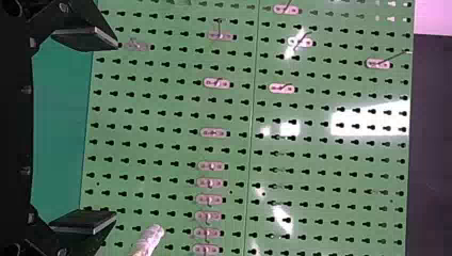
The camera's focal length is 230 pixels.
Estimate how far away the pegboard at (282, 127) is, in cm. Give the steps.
True span ≈ 99.1 cm
Edge pixels: (87, 127), (408, 127)
Span in pixels = 408 - 87 = 321 px
Depth = focal length · true span / span in pixels = 230 · 99.1 / 321 = 71.0 cm
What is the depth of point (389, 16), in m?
0.728
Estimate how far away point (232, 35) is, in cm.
71.1
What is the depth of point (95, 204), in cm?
68.2
